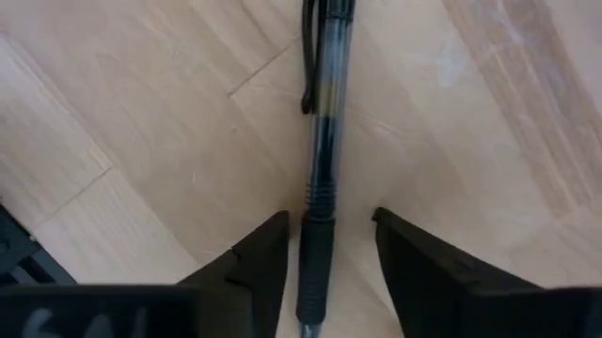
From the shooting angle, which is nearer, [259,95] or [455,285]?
[455,285]

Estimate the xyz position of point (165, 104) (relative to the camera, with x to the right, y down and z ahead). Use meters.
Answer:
(-0.035, -0.017, 0.079)

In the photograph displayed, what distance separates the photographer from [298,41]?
0.258 ft

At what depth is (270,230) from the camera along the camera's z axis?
8.1cm

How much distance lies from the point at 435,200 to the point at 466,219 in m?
0.011

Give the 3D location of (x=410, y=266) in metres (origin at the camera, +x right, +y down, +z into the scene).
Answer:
(0.028, 0.025, 0.078)

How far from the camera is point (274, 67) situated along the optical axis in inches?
3.14

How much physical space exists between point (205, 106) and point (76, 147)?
0.039 m

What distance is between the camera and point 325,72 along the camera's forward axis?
0.076 metres

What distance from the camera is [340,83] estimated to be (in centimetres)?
7.6

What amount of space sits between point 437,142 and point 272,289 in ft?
0.186

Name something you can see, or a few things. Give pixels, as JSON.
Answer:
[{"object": "clear barrel", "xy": [320, 141]}]

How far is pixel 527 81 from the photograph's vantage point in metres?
0.077

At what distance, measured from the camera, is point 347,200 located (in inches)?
3.41

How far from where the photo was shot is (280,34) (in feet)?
0.253

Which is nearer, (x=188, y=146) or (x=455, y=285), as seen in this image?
(x=455, y=285)

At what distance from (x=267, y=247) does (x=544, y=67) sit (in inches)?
3.35
